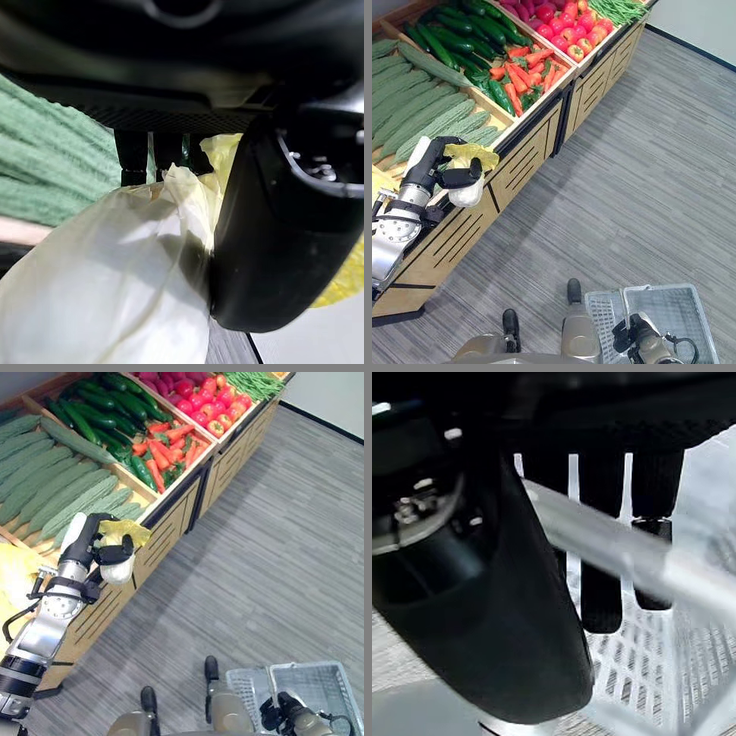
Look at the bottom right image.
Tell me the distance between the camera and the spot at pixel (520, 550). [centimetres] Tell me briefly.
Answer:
Depth: 6.5 centimeters.
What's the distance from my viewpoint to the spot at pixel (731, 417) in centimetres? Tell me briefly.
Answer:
Roughly 6.1 centimeters from the viewpoint.
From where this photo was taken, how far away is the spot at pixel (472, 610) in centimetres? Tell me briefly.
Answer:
About 6.4 centimeters.
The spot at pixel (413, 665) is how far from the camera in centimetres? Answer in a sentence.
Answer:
The spot at pixel (413, 665) sits about 62.7 centimeters away.
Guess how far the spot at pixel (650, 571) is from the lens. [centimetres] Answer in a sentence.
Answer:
It's roughly 12.8 centimeters from the lens.
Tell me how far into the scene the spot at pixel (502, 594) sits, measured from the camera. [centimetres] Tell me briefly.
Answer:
6.5 centimeters, roughly.
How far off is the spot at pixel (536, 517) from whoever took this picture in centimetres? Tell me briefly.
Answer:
7.3 centimeters, roughly.
